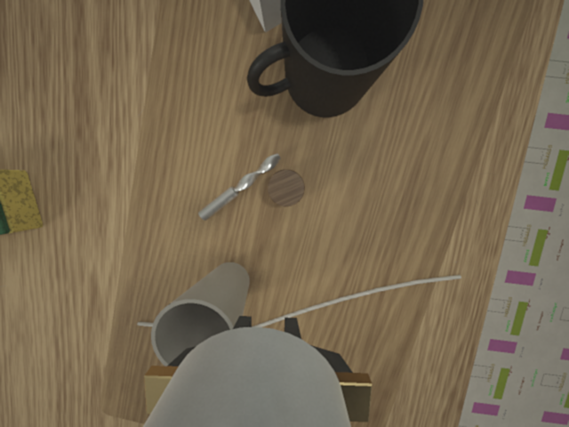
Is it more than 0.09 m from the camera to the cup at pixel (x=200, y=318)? yes
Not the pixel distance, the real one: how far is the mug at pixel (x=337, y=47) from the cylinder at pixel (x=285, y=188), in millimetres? around 156 mm
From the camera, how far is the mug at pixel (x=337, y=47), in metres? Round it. around 0.24 m
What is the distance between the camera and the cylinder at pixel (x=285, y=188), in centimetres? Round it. around 23 cm
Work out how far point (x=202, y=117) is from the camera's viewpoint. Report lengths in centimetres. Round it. around 26 cm
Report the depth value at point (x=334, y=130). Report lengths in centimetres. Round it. around 25 cm
